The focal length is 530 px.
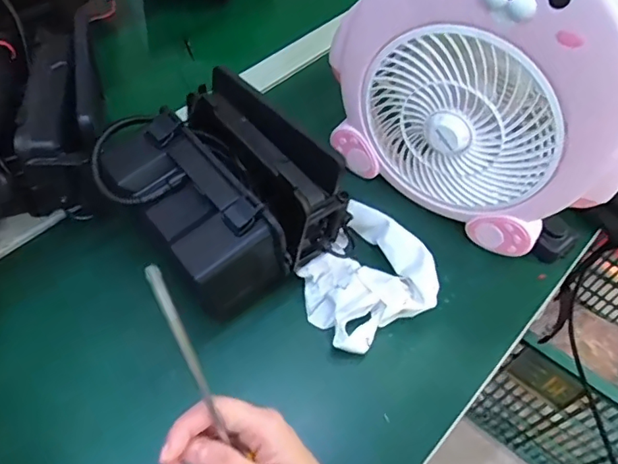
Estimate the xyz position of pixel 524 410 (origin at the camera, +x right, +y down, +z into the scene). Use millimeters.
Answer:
(407, 337, 1004)

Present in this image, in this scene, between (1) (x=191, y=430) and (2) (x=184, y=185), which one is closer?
(1) (x=191, y=430)

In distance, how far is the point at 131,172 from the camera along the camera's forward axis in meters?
0.45

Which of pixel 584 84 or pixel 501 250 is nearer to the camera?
pixel 584 84

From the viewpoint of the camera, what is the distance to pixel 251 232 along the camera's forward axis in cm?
41.0

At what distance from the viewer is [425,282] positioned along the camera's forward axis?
48.9 cm

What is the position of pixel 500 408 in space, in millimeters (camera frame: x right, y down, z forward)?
(377, 348, 1050)

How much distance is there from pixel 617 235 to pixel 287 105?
0.41 metres

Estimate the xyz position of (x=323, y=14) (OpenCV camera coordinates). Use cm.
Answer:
(2.2, -34.3, 82.4)

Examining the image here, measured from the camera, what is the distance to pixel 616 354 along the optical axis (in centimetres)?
118.7

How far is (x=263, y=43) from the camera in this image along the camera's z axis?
2.557ft

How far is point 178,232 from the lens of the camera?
0.43 meters

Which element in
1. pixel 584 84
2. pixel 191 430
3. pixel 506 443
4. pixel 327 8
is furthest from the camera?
pixel 506 443

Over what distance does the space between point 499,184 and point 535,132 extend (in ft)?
0.20

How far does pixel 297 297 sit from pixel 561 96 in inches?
10.87

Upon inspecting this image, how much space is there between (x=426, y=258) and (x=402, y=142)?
0.12m

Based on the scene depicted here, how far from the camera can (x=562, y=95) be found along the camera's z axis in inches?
15.79

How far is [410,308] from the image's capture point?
47.4cm

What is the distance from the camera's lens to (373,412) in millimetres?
468

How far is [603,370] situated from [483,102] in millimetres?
1006

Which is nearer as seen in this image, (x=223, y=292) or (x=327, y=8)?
(x=223, y=292)

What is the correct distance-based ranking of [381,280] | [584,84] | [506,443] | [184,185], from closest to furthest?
[584,84], [184,185], [381,280], [506,443]

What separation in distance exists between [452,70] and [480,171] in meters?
0.10
